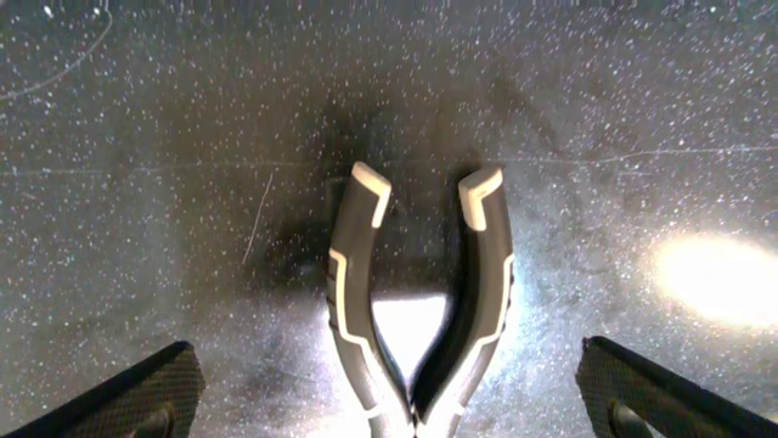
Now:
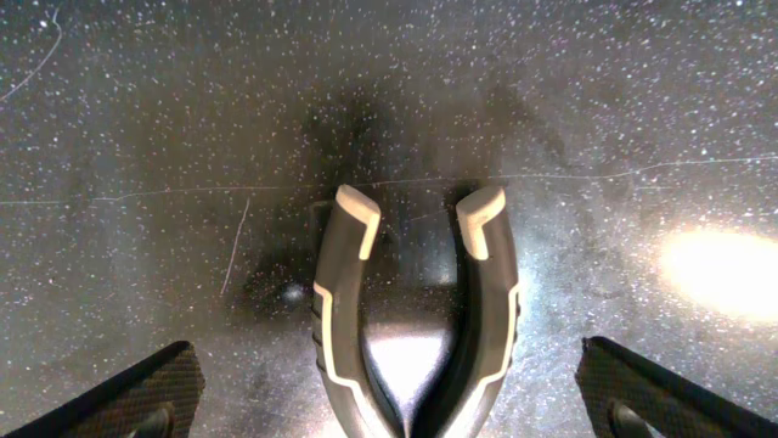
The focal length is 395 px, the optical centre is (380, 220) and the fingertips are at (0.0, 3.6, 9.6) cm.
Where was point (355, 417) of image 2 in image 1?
[363, 373]
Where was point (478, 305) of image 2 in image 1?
[476, 273]
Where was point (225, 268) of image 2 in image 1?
[248, 236]
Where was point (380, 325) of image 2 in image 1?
[387, 292]
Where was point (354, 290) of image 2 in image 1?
[366, 255]
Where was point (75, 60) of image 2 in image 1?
[123, 44]
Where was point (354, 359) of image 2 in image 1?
[364, 318]
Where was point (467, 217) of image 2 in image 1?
[468, 192]
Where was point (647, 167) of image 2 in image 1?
[630, 154]
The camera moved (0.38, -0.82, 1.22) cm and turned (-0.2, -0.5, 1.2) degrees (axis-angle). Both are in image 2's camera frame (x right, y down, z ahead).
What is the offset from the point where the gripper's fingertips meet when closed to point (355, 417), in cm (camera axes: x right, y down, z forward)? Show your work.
Match in image 1: (363, 373)
Lens distortion: small
Without the rotation = (363, 373) rotated by (0.2, 0.5, -1.2) degrees = (370, 372)
Parallax in y = 372 − 417 = -45 px
Pixels from centre = 372 − 220 = 152 px
Depth = (focal length × move down − pixels from centre × move ahead) ÷ parallax = (395 × (-0.82) − 152 × 1.22) ÷ (-45) = (-323.9 − 185.44) ÷ (-45) = -509.34 ÷ (-45) = 11.3 cm
Right of the camera = (x − centre x) × depth ÷ focal length = (355 − 380) × 11.3 ÷ 395 = -0.7 cm
Down from the camera = (y − centre y) × depth ÷ focal length = (417 − 220) × 11.3 ÷ 395 = 5.6 cm
From the fingertips = (right, down, depth) − fingertips = (-0.7, 5.6, 11.3) − (0.0, 3.6, 9.6) = (-0.7, 2.0, 1.7) cm
If I closed now, would that point be between the fingertips? no
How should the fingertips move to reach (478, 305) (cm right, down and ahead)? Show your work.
Match in image 1: (476, 273)
Lens distortion: small
Without the rotation = (476, 273) rotated by (0.2, 0.5, -1.2) degrees = (481, 270)
Parallax in y = 270 − 305 = -35 px
Pixels from centre = 270 − 220 = 50 px
Depth = (focal length × move down − pixels from centre × move ahead) ÷ parallax = (395 × (-0.82) − 50 × 1.22) ÷ (-35) = (-323.9 − 61) ÷ (-35) = -384.9 ÷ (-35) = 11.0 cm
Right of the camera = (x − centre x) × depth ÷ focal length = (478 − 380) × 11.0 ÷ 395 = 2.7 cm
Down from the camera = (y − centre y) × depth ÷ focal length = (305 − 220) × 11.0 ÷ 395 = 2.4 cm
From the fingertips = (right, down, depth) − fingertips = (2.7, 2.4, 11.0) − (0.0, 3.6, 9.6) = (2.7, -1.2, 1.4) cm
If I closed now, would that point be between the fingertips? no
